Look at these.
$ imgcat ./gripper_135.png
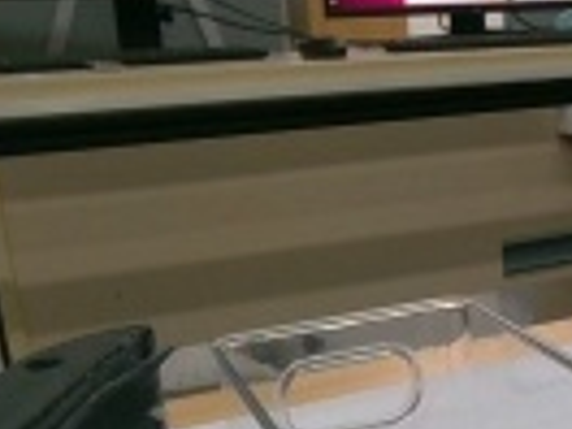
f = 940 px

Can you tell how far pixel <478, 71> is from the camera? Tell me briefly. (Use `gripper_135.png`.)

Estimated at 1.51 m.

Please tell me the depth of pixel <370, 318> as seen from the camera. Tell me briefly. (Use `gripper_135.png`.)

About 0.34 m.

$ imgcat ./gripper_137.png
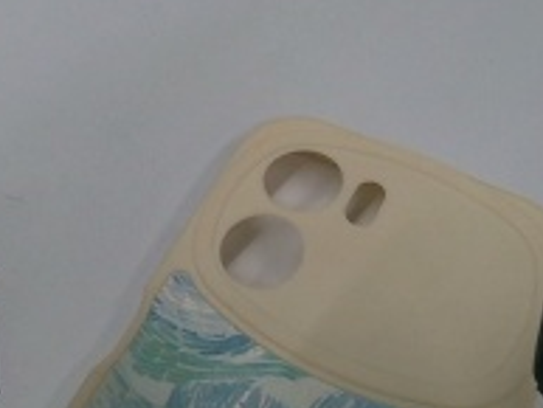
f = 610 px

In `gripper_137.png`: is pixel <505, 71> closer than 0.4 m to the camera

yes

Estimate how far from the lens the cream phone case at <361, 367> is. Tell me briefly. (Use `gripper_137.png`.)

0.12 m, roughly.

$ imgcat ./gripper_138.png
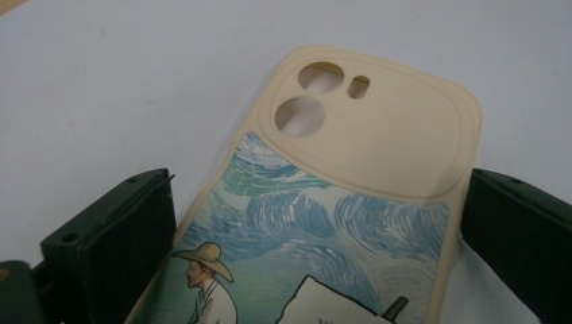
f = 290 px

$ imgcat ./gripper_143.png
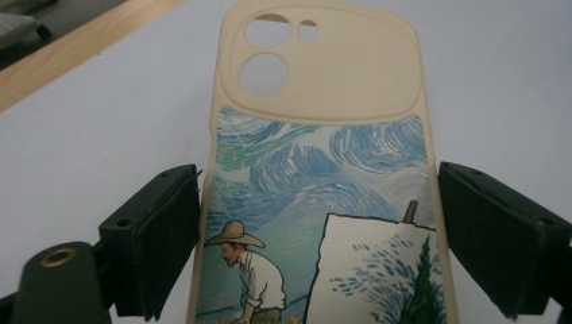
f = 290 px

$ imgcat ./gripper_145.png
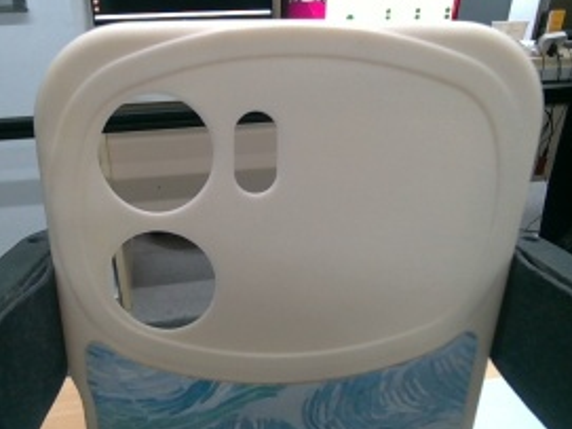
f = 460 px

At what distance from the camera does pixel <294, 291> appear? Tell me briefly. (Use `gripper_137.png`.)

Approximately 0.13 m.

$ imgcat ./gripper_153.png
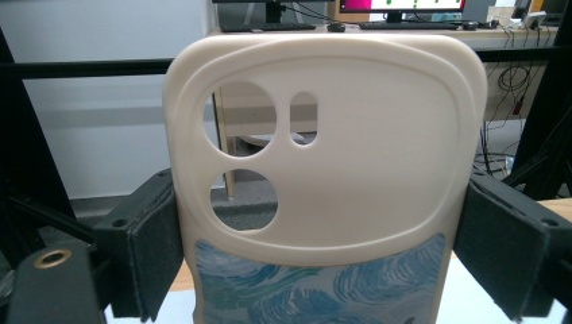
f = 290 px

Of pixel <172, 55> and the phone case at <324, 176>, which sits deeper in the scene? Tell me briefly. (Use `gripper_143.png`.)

Pixel <172, 55> sits farther back.

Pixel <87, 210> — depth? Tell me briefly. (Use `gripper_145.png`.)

Depth: 0.07 m.

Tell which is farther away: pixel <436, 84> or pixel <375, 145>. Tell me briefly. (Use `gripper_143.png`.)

Pixel <436, 84> sits farther back.

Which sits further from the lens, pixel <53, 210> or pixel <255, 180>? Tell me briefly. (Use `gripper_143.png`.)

Pixel <53, 210> is further.

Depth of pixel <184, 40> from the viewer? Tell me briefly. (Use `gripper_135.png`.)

Its depth is about 2.22 m.

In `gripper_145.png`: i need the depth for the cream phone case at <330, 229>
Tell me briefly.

0.07 m from the camera.

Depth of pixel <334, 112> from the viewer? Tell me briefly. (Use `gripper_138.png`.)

0.11 m.

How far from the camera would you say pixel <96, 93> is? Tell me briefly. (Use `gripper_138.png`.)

Close to 0.14 m.

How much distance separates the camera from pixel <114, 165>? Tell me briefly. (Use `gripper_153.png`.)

That's 1.27 m.

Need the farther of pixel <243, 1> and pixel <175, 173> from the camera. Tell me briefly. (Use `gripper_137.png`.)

That would be pixel <243, 1>.

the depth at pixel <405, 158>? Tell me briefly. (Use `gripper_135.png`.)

I'd estimate 1.59 m.

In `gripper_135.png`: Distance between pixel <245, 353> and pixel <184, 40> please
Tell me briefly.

Approximately 1.93 m.

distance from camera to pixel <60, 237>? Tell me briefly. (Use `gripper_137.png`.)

0.15 m.

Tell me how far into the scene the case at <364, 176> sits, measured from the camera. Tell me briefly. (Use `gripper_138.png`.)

That's 0.10 m.

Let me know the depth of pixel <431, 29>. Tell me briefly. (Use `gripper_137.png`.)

About 0.19 m.

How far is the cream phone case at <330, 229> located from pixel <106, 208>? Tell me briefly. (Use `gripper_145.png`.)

My estimate is 0.04 m.

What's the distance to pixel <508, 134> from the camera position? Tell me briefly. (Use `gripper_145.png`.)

Close to 0.07 m.

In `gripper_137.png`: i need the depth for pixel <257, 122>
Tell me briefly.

It's about 0.17 m away.

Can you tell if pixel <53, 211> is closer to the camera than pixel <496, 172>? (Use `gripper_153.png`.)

yes

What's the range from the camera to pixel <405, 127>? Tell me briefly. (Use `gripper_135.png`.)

Maybe 1.58 m.

